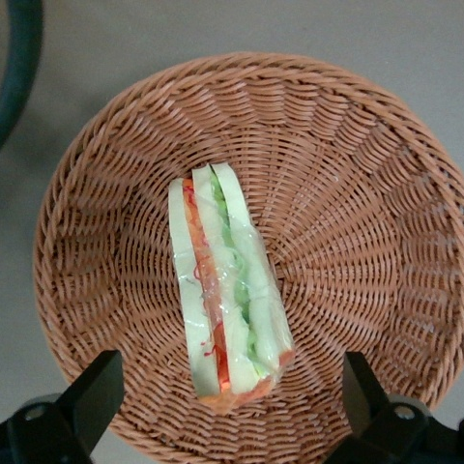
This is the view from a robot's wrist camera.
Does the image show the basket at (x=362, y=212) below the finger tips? No.
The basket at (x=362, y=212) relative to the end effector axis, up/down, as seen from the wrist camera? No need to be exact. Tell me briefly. Roughly 52mm up.
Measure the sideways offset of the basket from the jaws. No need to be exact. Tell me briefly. Roughly 84mm to the right for the basket.
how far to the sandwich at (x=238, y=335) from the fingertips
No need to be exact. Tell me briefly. About 26mm from the sandwich.
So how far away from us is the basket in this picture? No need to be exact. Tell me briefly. 269mm or so.
